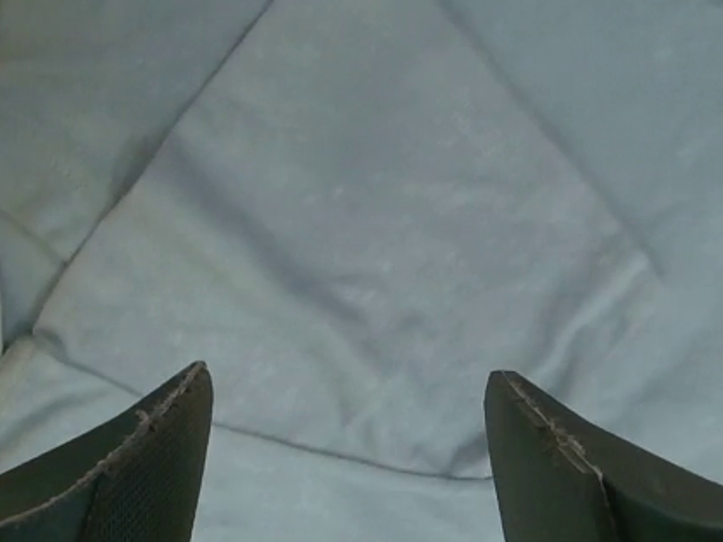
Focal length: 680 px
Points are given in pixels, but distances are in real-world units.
measured distance the spot at pixel <100, 340> to the spot at pixel <521, 64>: 184 mm
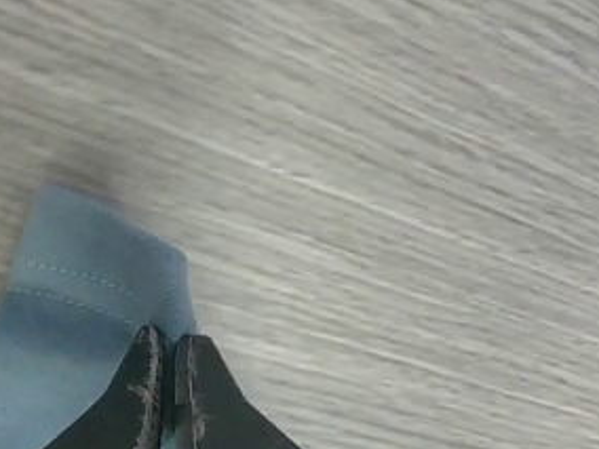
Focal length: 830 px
measured distance the spot at pixel <547, 182> to the spot at pixel <475, 327>: 38 mm
